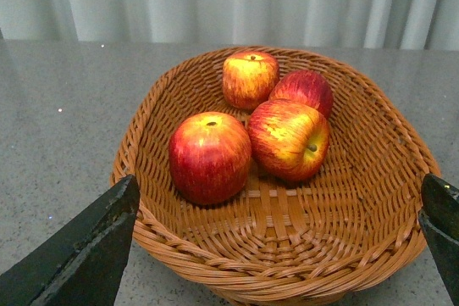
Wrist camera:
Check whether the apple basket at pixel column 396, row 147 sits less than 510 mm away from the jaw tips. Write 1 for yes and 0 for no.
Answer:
1
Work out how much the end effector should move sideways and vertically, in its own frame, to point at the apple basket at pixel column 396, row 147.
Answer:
right by 116 mm; down by 94 mm
